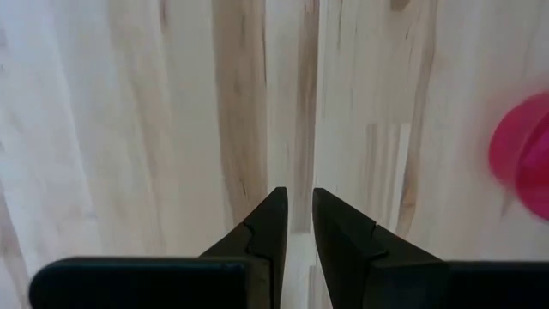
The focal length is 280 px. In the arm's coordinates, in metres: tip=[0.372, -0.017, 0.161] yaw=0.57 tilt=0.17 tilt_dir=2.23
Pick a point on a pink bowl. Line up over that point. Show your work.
Pink bowl: pixel (519, 144)
Going straight down, the gripper lands at: (290, 149)
Gap right in the image ≈ 0.189 m
Gap up in the image ≈ 0.007 m
Image right, in the arm's axes = (cos(yaw), sin(yaw)) = (cos(0.57), sin(0.57)) = (0.842, 0.540)
Image up, in the arm's axes = (-sin(yaw), cos(yaw)) = (-0.540, 0.842)
Move = gap right × image right + gap up × image up = 0.189 × (0.842, 0.540) + 0.007 × (-0.540, 0.842) = (0.155, 0.108) m
New position = tip + move = (0.372, -0.017) + (0.155, 0.108) = (0.527, 0.091) m
Length of the move = √(0.155² + 0.108²) = 0.189 m
Lined up before the move (within 0.02 m)? 0.189 ≥ 0.02, so no
